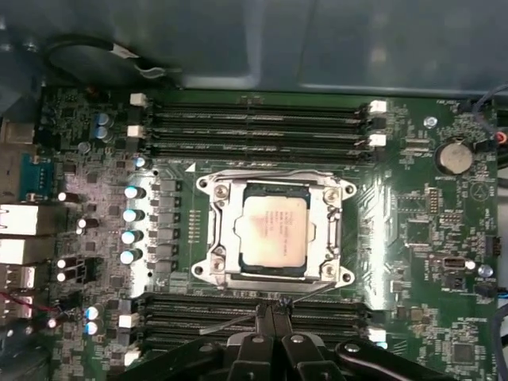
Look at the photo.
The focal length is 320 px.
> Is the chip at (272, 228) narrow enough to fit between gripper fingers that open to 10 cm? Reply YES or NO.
YES.
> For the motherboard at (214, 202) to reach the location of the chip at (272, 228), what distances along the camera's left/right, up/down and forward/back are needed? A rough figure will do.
Right: 4 cm, down: 2 cm, back: 1 cm.
